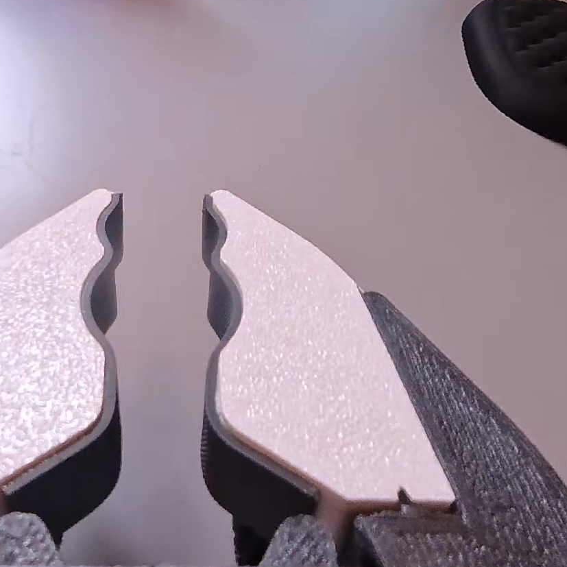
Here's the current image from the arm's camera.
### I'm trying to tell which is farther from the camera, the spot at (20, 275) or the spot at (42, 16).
The spot at (42, 16) is further.

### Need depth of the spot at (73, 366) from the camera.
3.0 inches, roughly.

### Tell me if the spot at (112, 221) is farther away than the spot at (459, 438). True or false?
True.

